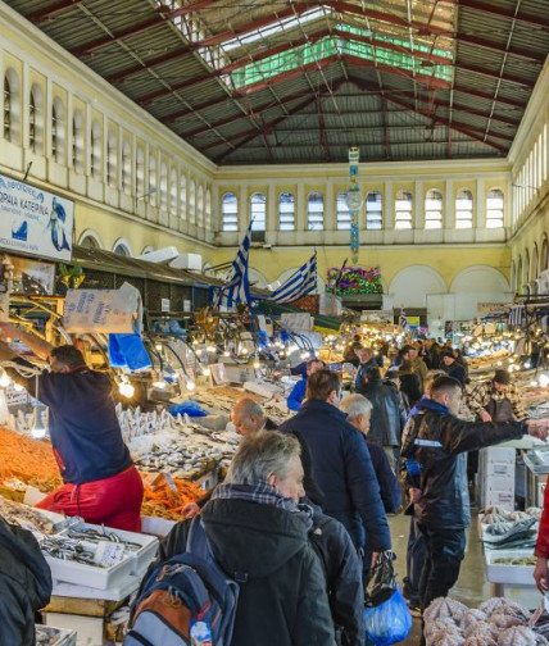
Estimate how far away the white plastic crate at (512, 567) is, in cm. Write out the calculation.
Edges: (485, 567), (534, 567)
Real span ≈ 26.5 cm
Span in pixels = 534 − 485 = 49 px
Focal length ≈ 790 px
Depth = focal length × real span ÷ span in pixels = 790 × 26.5 ÷ 49 = 427.2 cm
